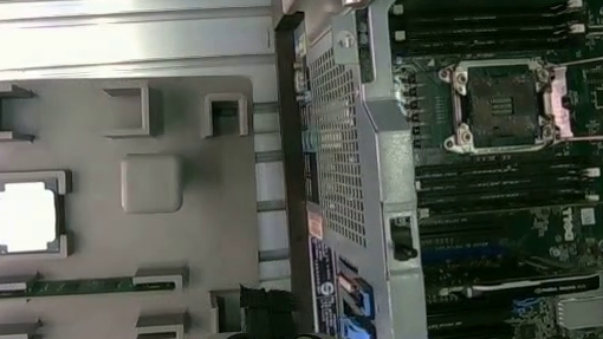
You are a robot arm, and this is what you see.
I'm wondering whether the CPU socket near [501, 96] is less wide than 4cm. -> no
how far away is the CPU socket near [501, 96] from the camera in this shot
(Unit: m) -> I'd say 0.375m.
